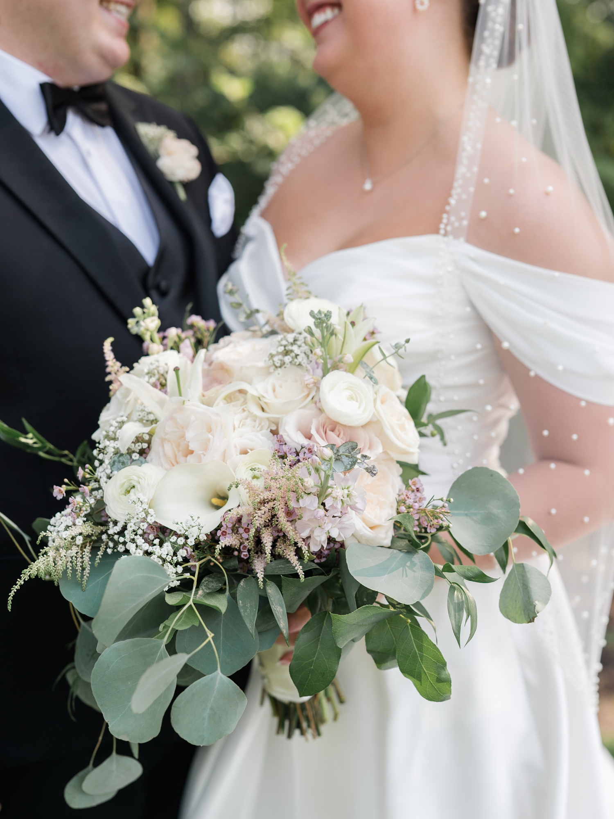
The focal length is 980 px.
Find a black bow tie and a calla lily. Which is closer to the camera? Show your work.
Black bow tie: at (77, 100), depth ~ 140.9 cm
Calla lily: at (195, 494), depth ~ 97.3 cm
Compare the depths: 97.3 < 140.9
Closer to the camera: calla lily
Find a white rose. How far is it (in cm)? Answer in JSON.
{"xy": [378, 503], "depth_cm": 98.5}
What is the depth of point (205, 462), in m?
0.958
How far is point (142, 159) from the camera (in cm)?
148.7
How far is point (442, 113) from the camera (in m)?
1.365
